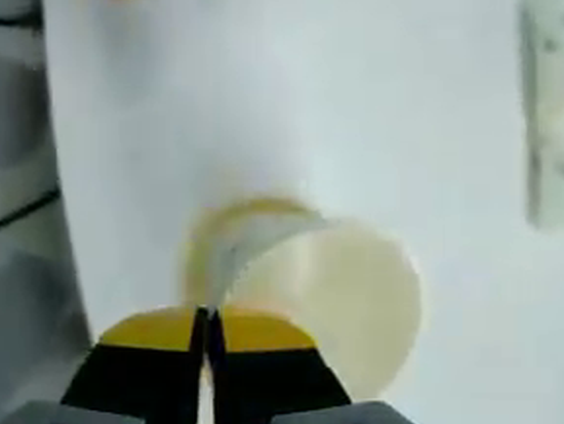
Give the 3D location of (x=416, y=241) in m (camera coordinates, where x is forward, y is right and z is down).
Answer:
(0.275, 0.093, 0.023)

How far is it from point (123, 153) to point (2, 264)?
11.2 cm

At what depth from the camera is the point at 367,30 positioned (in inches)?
10.08

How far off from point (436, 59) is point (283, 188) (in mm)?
141

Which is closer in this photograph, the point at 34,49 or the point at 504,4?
the point at 34,49

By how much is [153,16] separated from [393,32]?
164mm

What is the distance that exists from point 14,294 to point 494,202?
0.342 m

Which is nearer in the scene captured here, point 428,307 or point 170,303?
point 170,303

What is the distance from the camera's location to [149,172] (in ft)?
0.809

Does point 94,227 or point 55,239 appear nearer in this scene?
point 94,227

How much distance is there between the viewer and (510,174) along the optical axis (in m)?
0.282

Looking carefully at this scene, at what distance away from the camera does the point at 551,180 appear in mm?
256

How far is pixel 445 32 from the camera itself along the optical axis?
26.4 centimetres

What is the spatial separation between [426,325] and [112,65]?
282 mm

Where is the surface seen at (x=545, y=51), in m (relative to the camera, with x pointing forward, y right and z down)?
(0.247, 0.203, -0.102)

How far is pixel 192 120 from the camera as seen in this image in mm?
247

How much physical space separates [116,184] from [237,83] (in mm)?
100

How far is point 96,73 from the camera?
0.235 m

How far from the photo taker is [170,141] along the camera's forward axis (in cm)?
24.6

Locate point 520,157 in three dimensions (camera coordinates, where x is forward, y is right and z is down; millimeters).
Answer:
(283, 187, -31)

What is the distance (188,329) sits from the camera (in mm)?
102
